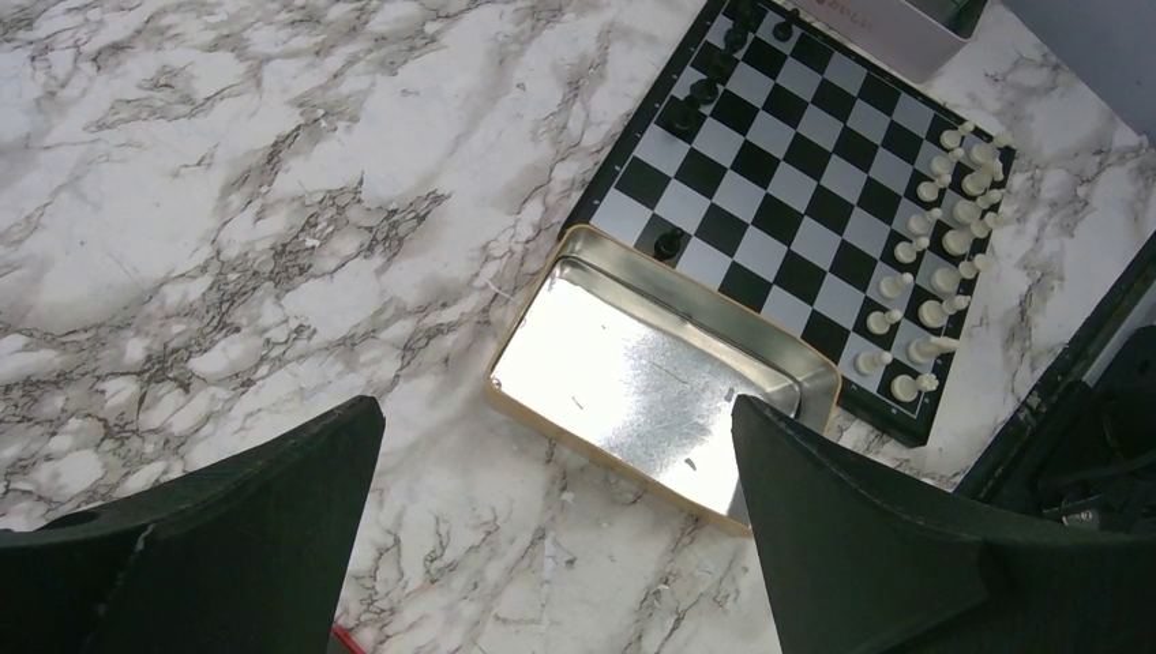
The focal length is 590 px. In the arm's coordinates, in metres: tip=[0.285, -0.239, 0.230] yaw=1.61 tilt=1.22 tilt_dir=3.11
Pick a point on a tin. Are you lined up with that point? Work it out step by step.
Tin: pixel (641, 383)
Where the gripper would land if lowered straight down: (502, 486)
Offset right in the image ≈ 0.086 m
Offset up in the image ≈ 0.065 m
Image right, in the arm's axes = (cos(yaw), sin(yaw)) = (cos(1.61), sin(1.61)) = (-0.039, 0.999)
Image up, in the arm's axes = (-sin(yaw), cos(yaw)) = (-0.999, -0.039)
Move = offset right × image right + offset up × image up = 0.086 × (-0.039, 0.999) + 0.065 × (-0.999, -0.039) = (-0.068, 0.083) m
New position = tip + move = (0.285, -0.239) + (-0.068, 0.083) = (0.217, -0.156) m
Length of the move = √((-0.068)² + 0.083²) = 0.107 m
Lined up (within 0.02 m)? 0.107 ≥ 0.02, so no
